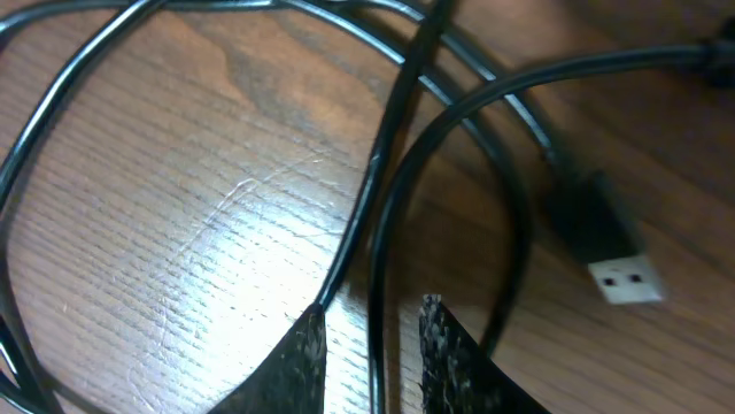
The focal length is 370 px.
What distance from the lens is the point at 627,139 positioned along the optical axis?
0.096 meters

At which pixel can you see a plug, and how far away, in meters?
(603, 248), 0.097 meters

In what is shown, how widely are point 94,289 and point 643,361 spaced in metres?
0.171

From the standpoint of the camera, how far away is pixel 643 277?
100 millimetres

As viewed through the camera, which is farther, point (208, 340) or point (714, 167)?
point (208, 340)

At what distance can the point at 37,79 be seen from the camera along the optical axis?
0.382ft

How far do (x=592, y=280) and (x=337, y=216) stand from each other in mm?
73

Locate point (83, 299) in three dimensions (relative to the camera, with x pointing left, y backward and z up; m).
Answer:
(0.095, -0.125, -0.032)

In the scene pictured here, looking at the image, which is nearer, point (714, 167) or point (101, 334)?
point (714, 167)

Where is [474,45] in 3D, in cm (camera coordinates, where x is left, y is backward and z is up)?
(-2.9, -9.8, 4.2)

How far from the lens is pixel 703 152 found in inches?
3.72

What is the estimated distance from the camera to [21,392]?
5.16 inches

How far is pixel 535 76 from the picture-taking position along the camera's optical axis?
0.095 metres

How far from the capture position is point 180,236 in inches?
4.61

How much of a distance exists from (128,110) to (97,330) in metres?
0.075

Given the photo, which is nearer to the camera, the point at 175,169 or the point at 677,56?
the point at 677,56

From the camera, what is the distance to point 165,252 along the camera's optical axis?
11.9 cm

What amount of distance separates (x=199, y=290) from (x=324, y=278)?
0.042 m
